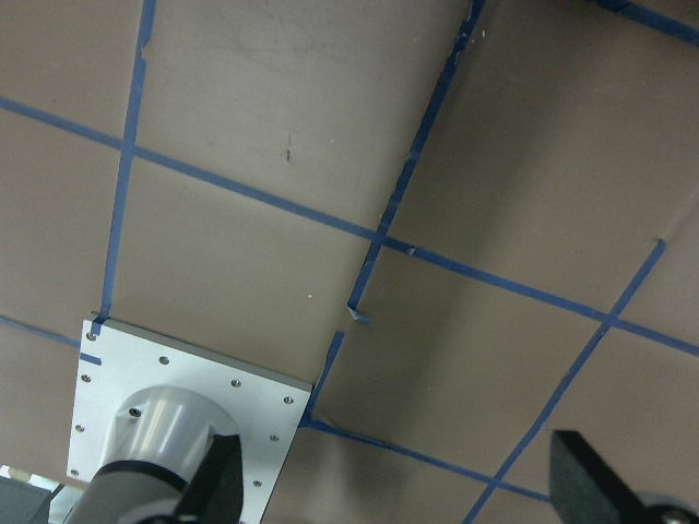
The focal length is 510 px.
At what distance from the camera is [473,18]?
0.382 meters

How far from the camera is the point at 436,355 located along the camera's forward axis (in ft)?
1.730

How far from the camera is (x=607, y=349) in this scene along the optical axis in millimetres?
509

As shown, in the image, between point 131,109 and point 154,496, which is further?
point 154,496

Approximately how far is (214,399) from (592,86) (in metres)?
0.475

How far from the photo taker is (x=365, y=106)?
41.8 cm

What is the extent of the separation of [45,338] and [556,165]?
55.3 centimetres

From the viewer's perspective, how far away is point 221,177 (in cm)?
45.6

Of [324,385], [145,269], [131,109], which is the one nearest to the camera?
[131,109]

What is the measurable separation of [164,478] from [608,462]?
48.4cm

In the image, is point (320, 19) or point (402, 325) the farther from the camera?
point (402, 325)

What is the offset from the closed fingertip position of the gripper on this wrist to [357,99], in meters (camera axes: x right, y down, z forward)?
(-0.008, -0.192, 0.256)

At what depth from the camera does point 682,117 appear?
40.4 cm

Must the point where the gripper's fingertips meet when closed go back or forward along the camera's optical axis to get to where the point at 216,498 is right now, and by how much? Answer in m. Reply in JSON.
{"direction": "back", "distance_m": 0.040}

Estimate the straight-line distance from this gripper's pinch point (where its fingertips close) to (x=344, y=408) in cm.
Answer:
42.4

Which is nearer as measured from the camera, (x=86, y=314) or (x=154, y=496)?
(x=154, y=496)

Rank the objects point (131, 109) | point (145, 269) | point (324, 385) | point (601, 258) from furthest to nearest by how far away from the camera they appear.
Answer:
point (324, 385) → point (145, 269) → point (601, 258) → point (131, 109)

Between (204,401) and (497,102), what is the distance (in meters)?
0.424

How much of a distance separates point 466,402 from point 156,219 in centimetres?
37.2

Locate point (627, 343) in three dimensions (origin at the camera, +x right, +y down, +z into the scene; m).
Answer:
(0.274, 0.079, 0.504)

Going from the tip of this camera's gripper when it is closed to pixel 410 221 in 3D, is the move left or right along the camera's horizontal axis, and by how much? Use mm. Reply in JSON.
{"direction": "right", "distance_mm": 40}

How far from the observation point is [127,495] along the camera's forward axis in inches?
18.45

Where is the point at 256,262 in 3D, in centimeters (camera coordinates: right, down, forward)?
(-9.4, -0.1, 49.3)

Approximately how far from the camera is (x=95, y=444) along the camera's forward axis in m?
0.611

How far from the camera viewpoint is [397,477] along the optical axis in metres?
0.613

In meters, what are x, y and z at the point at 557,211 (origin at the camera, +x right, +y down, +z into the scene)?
(0.181, -0.047, 0.447)

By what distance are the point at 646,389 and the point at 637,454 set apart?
0.095m
